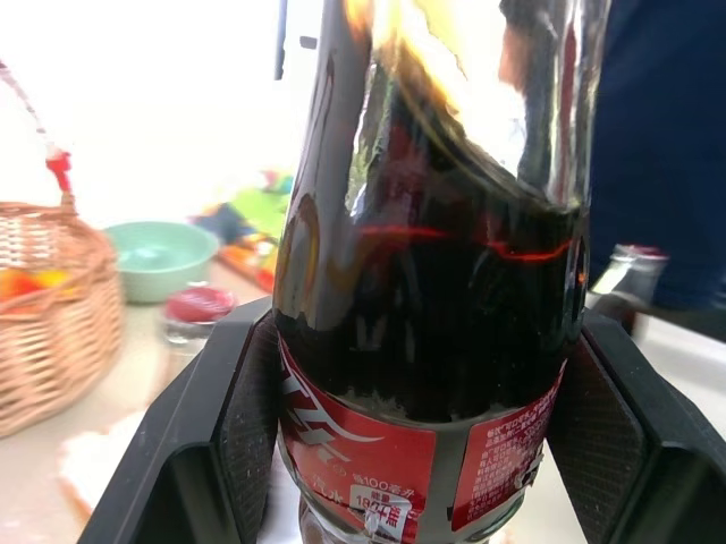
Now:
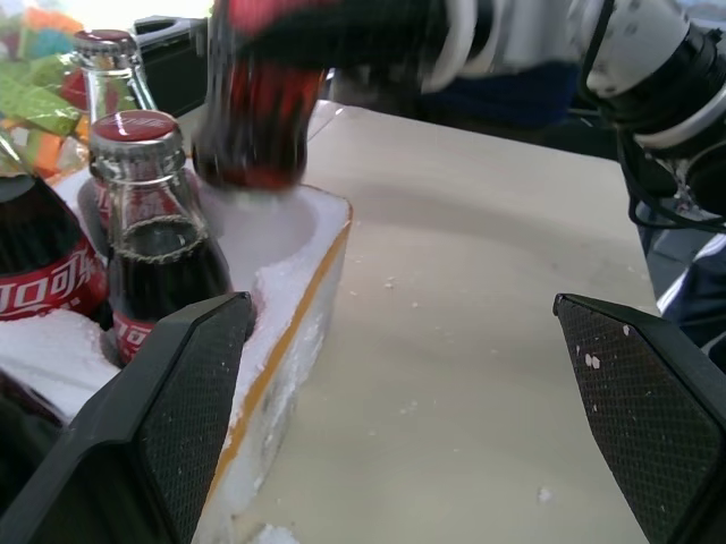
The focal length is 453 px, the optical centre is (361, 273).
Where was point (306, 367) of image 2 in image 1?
hidden
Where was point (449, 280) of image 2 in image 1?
hidden
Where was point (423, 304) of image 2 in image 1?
hidden
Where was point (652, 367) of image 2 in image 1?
on the gripper
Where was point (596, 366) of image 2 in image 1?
on the gripper
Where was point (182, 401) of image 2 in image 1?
on the gripper
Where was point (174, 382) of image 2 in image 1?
on the gripper
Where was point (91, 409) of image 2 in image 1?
on the gripper
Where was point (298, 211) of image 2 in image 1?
hidden
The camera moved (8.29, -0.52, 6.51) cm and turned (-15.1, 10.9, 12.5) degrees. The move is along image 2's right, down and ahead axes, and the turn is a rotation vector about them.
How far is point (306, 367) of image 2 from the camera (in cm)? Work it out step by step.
Same point in image 1: hidden, so can't triangulate
Depth by eye ≈ 28.5 cm
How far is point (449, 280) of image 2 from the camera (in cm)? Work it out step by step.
Same point in image 1: hidden, so can't triangulate
Depth by eye ≈ 38.2 cm
